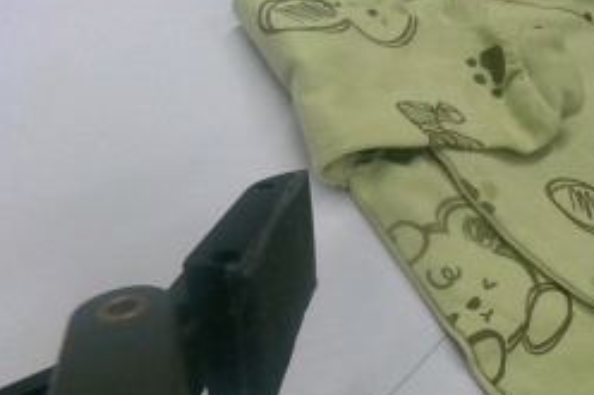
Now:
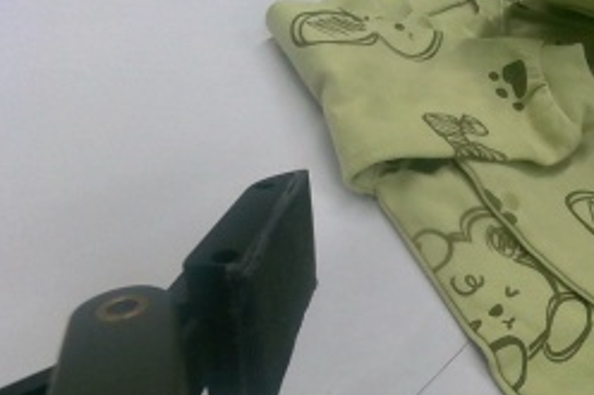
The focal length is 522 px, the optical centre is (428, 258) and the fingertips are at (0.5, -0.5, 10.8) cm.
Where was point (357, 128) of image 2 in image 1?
[327, 118]
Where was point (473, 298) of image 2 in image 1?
[449, 290]
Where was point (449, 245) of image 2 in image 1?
[424, 236]
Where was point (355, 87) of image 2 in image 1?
[326, 75]
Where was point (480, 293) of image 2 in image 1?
[456, 285]
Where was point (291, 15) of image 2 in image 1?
[258, 1]
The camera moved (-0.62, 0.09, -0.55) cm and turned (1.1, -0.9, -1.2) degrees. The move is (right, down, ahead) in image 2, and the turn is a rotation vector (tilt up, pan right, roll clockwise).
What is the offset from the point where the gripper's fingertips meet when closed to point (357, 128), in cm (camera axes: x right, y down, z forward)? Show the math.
In image 1: (327, 118)
Lens distortion: small
With the camera's turn undone = (327, 118) rotated by (-1.1, 0.9, 1.2) degrees = (339, 127)
Shift in x = 339 - 357 = -18 px
Pixels from centre = 339 - 428 = -89 px
Depth = (focal length · move right - pixels from centre · move ahead) / shift = (522 · (-0.62) - (-89) · (-0.55)) / (-18) = (-323.64 - 48.95) / (-18) = -372.59 / (-18) = 20.7 cm
Right of the camera = (x - centre x) · depth / focal length = (357 - 428) · 20.7 / 522 = -2.8 cm
Down from the camera = (y - centre y) · depth / focal length = (128 - 258) · 20.7 / 522 = -5.2 cm
Offset = (right, down, depth) - fingertips = (-2.8, -5.2, 20.7) - (0.5, -0.5, 10.8) = (-3.3, -4.7, 9.9) cm
If I closed now, would that point be between the fingertips? no
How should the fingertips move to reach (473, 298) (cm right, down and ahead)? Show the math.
In image 1: (449, 290)
Lens distortion: small, but the shift is too small to rely on once the turn is undone
Depth by eye ≈ 19.9 cm
Right of the camera = (x - centre x) · depth / focal length = (473 - 428) · 19.9 / 522 = 1.7 cm
Down from the camera = (y - centre y) · depth / focal length = (298 - 258) · 19.9 / 522 = 1.5 cm
Offset = (right, down, depth) - fingertips = (1.7, 1.5, 19.9) - (0.5, -0.5, 10.8) = (1.2, 2.0, 9.1) cm
If I closed now, would that point be between the fingertips? no
